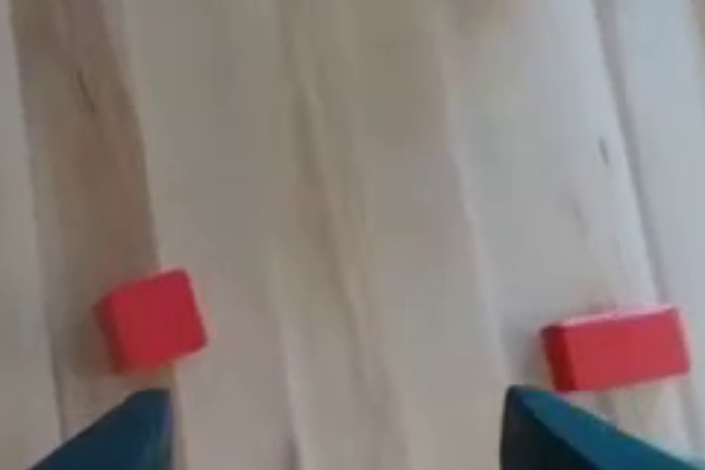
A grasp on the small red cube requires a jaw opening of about 1.4 inches.
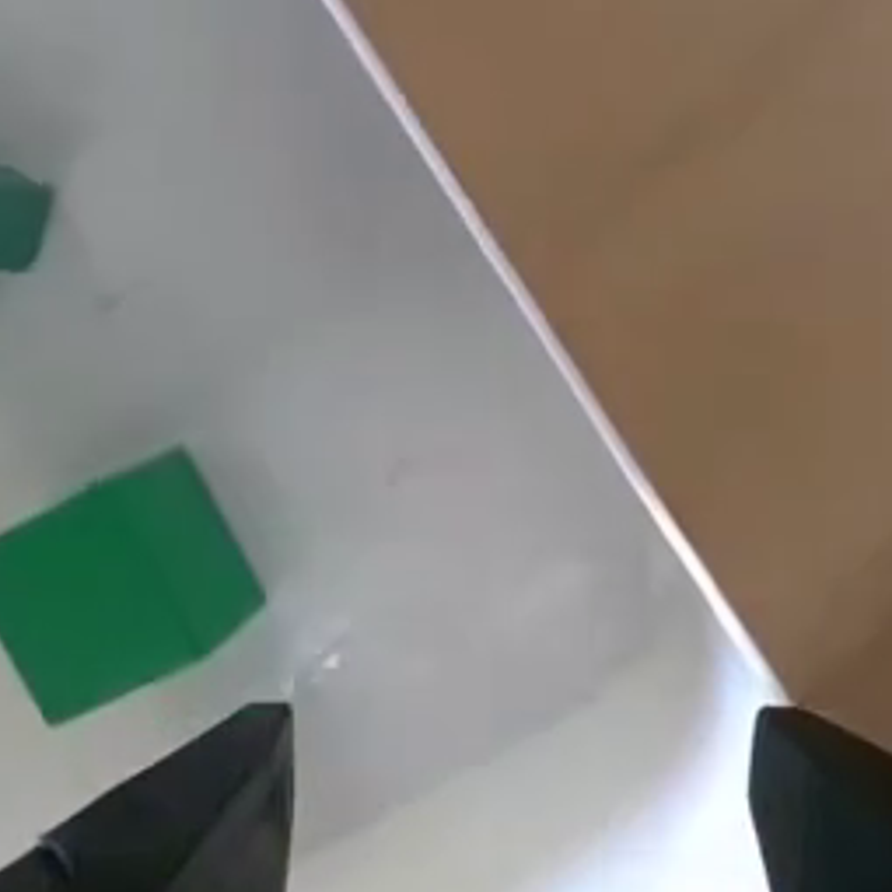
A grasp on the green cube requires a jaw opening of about 1.6 inches.
